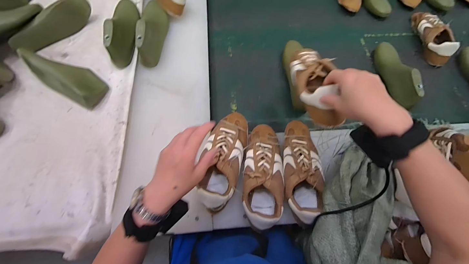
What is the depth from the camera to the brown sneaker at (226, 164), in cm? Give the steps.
Edges: (235, 112), (210, 212)
Actual size across the line of sight ≈ 26.5 cm
Size in the image = √((235 − 210)² + (212 − 112)²) = 103 px
Focal length ≈ 210 px
Depth = focal length × actual size ÷ size in the image = 210 × 26.5 ÷ 103 = 54.0 cm
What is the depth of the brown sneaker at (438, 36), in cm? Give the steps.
Edges: (414, 12), (445, 63)
Actual size across the line of sight ≈ 22.5 cm
Size in the image = √((445 − 414)² + (63 − 12)²) = 60 px
Depth = focal length × actual size ÷ size in the image = 210 × 22.5 ÷ 60 = 78.8 cm
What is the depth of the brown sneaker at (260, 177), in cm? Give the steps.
Edges: (263, 124), (263, 230)
Actual size across the line of sight ≈ 26.7 cm
Size in the image = 230 − 124 = 106 px
Depth = focal length × actual size ÷ size in the image = 210 × 26.7 ÷ 106 = 52.9 cm
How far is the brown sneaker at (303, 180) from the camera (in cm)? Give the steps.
Edges: (300, 121), (307, 225)
Actual size across the line of sight ≈ 26.4 cm
Size in the image = √((307 − 300)² + (225 − 121)²) = 104 px
Depth = focal length × actual size ÷ size in the image = 210 × 26.4 ÷ 104 = 53.3 cm
